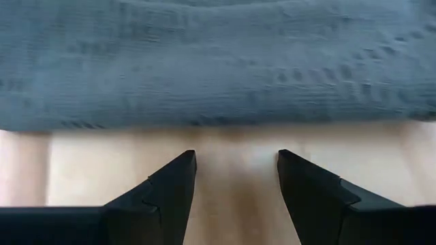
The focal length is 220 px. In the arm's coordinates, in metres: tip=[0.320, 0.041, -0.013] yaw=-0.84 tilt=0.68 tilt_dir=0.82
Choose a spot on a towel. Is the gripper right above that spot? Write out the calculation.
Towel: pixel (218, 61)
Spot straight below the gripper: (239, 160)
Error right in the image: about -0.010 m
Error up in the image: about 0.052 m
Image right, in the arm's axes = (cos(yaw), sin(yaw)) = (cos(-0.84), sin(-0.84)) = (0.667, -0.745)
Image up, in the arm's axes = (-sin(yaw), cos(yaw)) = (0.745, 0.667)
Move = error right * image right + error up * image up = -0.010 * (0.667, -0.745) + 0.052 * (0.745, 0.667) = (0.032, 0.042) m
Goal = tip + move = (0.320, 0.041) + (0.032, 0.042) = (0.352, 0.083) m
Distance to move = sqrt(0.032^2 + 0.042^2) = 0.053 m
Lined up (within 0.02 m)? 0.053 >= 0.02, so no
